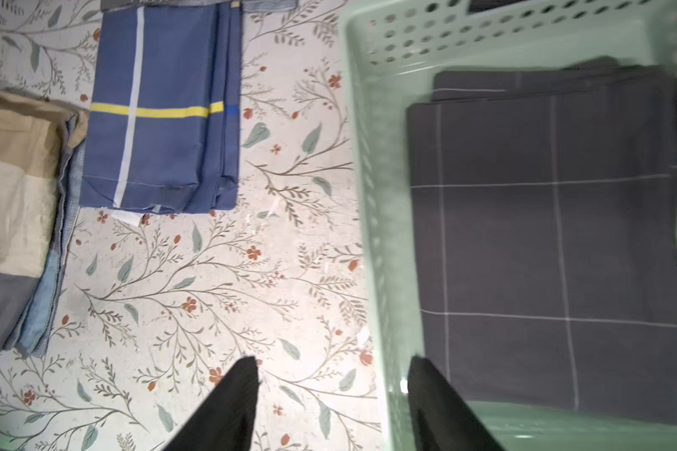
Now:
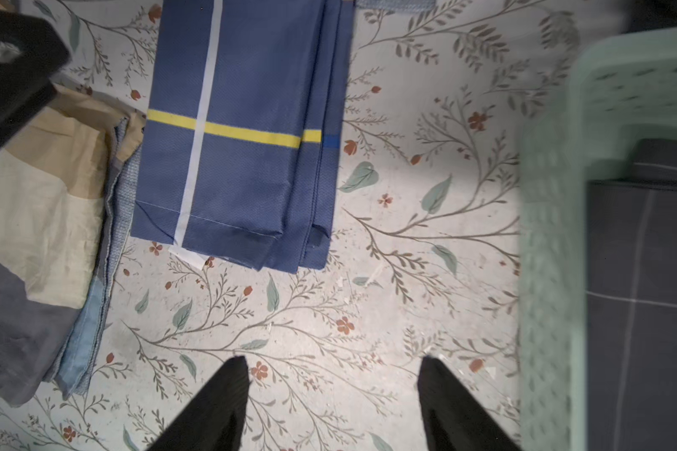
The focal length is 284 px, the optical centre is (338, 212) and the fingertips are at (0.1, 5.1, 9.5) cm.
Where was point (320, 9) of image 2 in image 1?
[214, 15]
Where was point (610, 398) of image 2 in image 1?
[437, 263]
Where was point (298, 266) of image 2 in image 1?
[213, 208]
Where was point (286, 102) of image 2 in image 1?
[194, 84]
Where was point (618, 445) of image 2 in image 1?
[447, 298]
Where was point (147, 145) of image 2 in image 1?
[91, 131]
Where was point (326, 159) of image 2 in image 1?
[229, 123]
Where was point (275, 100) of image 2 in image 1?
[187, 84]
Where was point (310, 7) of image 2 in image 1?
[207, 14]
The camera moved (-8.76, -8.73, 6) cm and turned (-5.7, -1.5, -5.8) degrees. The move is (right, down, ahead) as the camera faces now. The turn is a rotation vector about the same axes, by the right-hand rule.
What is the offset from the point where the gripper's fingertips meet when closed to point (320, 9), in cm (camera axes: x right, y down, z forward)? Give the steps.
Same point in image 1: (214, 15)
Lens distortion: small
Corrected for the turn = (214, 15) rotated by (5.7, 1.5, 5.8) degrees = (236, -40)
Shift in x = 236 − 320 = -84 px
Pixels from centre = 236 − 338 = -102 px
Depth = (focal length × move right − pixels from centre × move ahead) ÷ shift = (284 × (-8.76) − (-102) × 6) ÷ (-84) = (-2487.84 − (-612)) ÷ (-84) = -1875.84 ÷ (-84) = 22.3 cm
Right of the camera ≈ -1.3 cm
Down from the camera ≈ -14.9 cm
From the fingertips = (right, down, depth) − fingertips = (-1.3, -14.9, 22.3) − (0.1, 5.1, 9.5) = (-1.4, -20.0, 12.8) cm
Would the fingertips close on that exact spot? no
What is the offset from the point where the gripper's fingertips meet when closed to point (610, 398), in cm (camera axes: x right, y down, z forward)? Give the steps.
Same point in image 1: (437, 263)
Lens distortion: small
Corrected for the turn = (437, 263) rotated by (5.7, 1.5, 5.8) degrees = (440, 245)
Shift in x = 440 − 610 = -170 px
Pixels from centre = 440 − 338 = 102 px
Depth = (focal length × move right − pixels from centre × move ahead) ÷ shift = (284 × (-8.76) − 102 × 6) ÷ (-170) = (-2487.84 − 612) ÷ (-170) = -3099.84 ÷ (-170) = 18.2 cm
Right of the camera ≈ 17.5 cm
Down from the camera ≈ 11.1 cm
From the fingertips = (right, down, depth) − fingertips = (17.5, 11.1, 18.2) − (0.1, 5.1, 9.5) = (17.4, 6.0, 8.7) cm
Would the fingertips close on that exact spot? no
